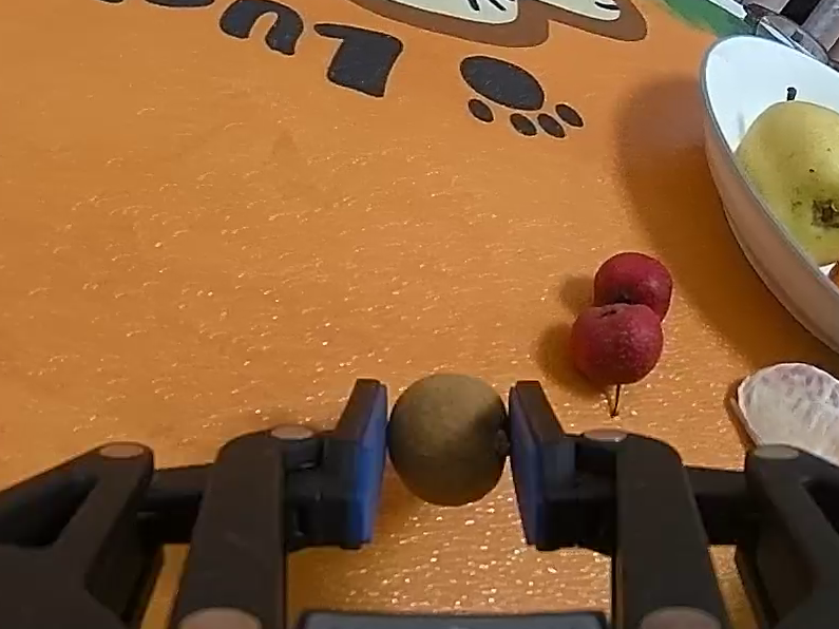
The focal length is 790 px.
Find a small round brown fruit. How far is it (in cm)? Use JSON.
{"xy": [449, 444], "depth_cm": 13.6}
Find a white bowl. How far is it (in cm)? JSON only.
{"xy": [748, 73], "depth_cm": 34.7}
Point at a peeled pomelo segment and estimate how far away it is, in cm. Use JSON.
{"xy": [801, 406], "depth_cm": 22.8}
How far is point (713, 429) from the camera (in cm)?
23.3
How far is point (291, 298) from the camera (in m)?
0.203
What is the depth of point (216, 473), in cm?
8.9
